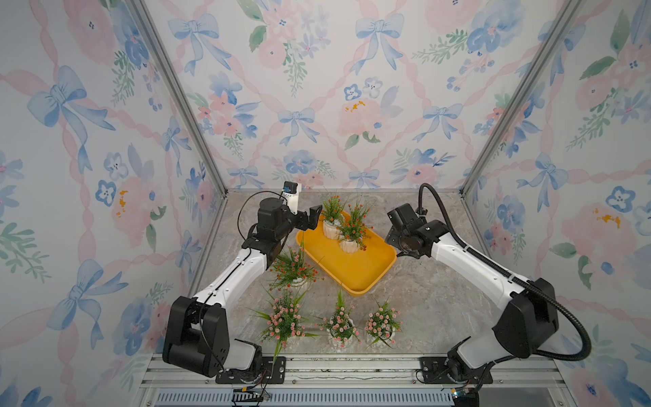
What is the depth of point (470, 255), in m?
0.521
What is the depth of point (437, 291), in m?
0.917
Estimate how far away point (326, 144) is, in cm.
107.3
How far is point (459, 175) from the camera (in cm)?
120.6
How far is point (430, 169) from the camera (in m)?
1.175
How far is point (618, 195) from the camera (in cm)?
59.3
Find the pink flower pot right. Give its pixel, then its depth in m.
(380, 328), 0.691 m
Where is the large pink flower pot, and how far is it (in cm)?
(285, 321), 69.3 cm
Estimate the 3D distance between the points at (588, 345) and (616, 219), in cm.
39.5
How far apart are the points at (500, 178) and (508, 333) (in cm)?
77.0
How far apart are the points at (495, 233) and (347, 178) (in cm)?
67.6
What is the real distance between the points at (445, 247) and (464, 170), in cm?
78.3
